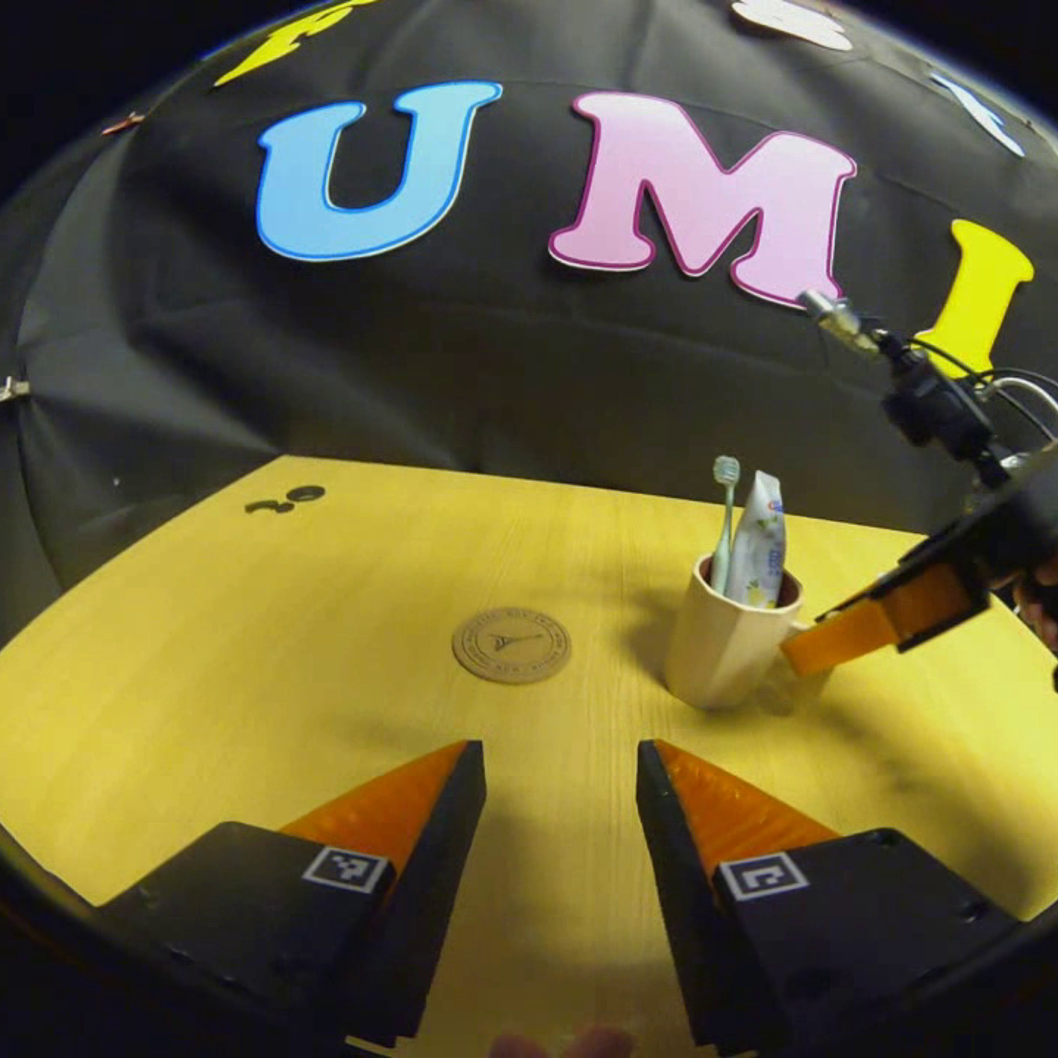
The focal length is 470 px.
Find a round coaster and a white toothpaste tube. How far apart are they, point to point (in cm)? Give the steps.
Round coaster: pixel (509, 641), depth ≈ 34.8 cm
White toothpaste tube: pixel (757, 553), depth ≈ 28.9 cm
Gap across the image ≈ 18.6 cm
Depth gap = 34.8 - 28.9 = 5.9 cm
Distance = sqrt(gap across the image^2 + depth gap^2) = sqrt(18.6^2 + 5.9^2) = 19.5 cm
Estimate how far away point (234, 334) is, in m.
0.479
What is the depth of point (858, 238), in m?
0.375
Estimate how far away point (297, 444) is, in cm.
63.8
